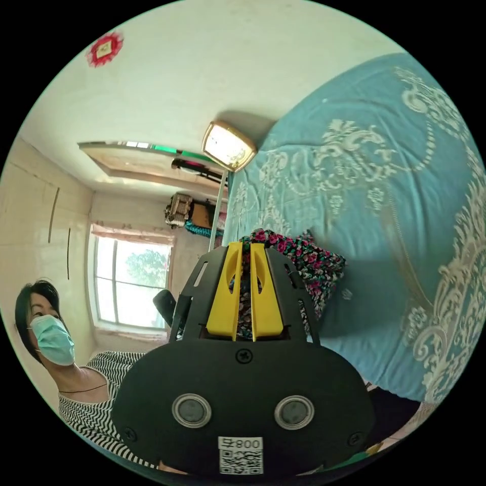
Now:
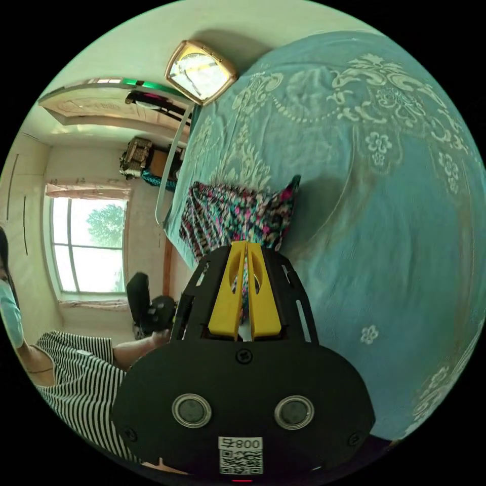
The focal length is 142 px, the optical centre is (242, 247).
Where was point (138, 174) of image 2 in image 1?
[182, 224]
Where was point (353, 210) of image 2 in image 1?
[326, 239]
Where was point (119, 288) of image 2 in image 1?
[159, 324]
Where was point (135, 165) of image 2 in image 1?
[179, 217]
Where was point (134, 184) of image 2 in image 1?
[177, 232]
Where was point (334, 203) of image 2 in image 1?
[318, 237]
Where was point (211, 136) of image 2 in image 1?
[248, 199]
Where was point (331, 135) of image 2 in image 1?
[315, 202]
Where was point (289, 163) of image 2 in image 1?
[298, 220]
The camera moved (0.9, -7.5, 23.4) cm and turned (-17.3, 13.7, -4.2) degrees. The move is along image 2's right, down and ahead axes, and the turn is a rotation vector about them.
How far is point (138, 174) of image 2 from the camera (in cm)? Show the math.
In image 1: (182, 224)
Lens distortion: too large to triangulate
Depth by eye ≈ 164.3 cm
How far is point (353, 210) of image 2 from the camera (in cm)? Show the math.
In image 1: (326, 239)
Lens distortion: too large to triangulate
Depth by eye ≈ 14.3 cm
